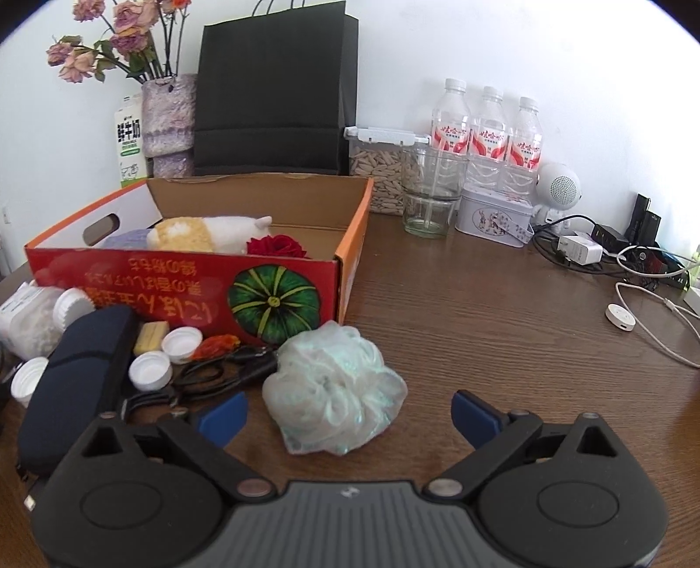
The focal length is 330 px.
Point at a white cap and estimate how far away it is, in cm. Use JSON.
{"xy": [450, 83], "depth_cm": 39.1}
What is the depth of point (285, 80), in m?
0.375
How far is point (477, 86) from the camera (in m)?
0.410
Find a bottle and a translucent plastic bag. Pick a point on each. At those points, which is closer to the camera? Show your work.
Bottle: at (519, 176), depth: about 43.9 cm
Translucent plastic bag: at (334, 395), depth: about 13.4 cm
Compare the depths: 13.4 < 43.9
Closer to the camera: translucent plastic bag
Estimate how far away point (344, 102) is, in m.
0.396
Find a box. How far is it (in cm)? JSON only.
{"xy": [180, 289], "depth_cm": 19.5}
